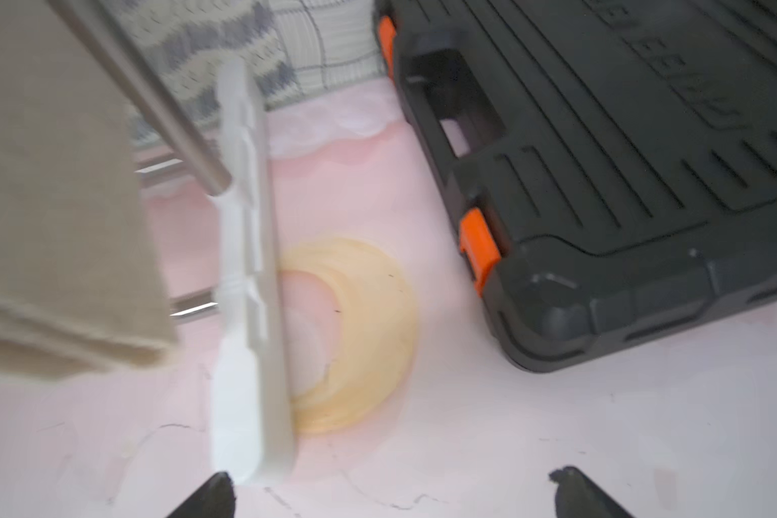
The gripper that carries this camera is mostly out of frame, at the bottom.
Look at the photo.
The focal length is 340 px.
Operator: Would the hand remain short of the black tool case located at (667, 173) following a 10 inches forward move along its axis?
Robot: No
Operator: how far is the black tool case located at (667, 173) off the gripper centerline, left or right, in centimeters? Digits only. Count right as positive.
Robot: 16
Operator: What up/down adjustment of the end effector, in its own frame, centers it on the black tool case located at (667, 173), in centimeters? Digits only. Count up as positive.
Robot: 6
